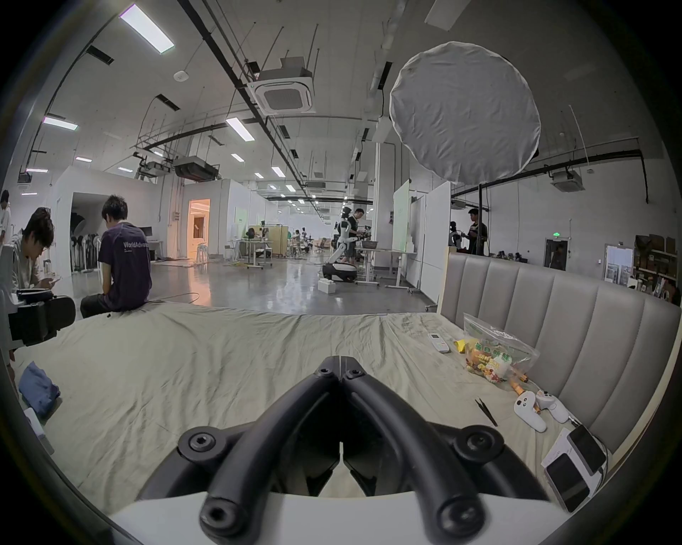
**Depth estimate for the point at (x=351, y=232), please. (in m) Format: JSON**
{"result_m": 4.11}

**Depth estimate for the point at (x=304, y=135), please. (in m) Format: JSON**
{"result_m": 5.99}

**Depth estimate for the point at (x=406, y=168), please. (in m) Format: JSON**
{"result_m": 5.58}

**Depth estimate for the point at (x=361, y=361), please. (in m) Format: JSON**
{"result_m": 0.61}

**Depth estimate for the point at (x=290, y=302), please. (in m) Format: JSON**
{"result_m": 2.71}

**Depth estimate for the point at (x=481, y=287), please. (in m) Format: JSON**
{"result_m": 0.71}

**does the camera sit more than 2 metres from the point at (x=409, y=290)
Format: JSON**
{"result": true}

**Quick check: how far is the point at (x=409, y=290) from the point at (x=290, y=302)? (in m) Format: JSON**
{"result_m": 2.15}

